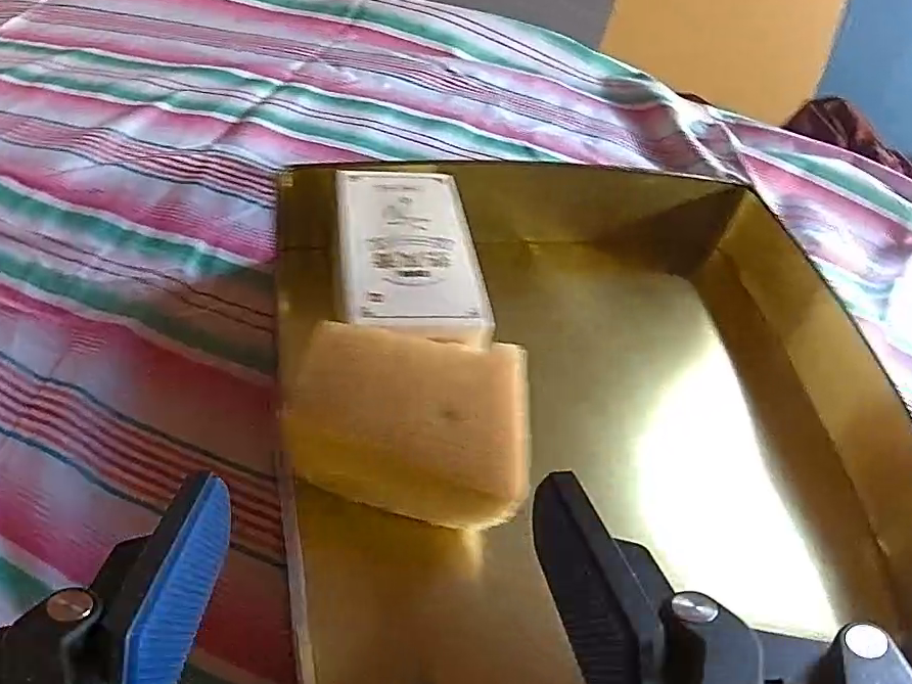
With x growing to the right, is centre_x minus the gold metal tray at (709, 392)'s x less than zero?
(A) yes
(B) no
A
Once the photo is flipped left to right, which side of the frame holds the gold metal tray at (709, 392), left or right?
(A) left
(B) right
A
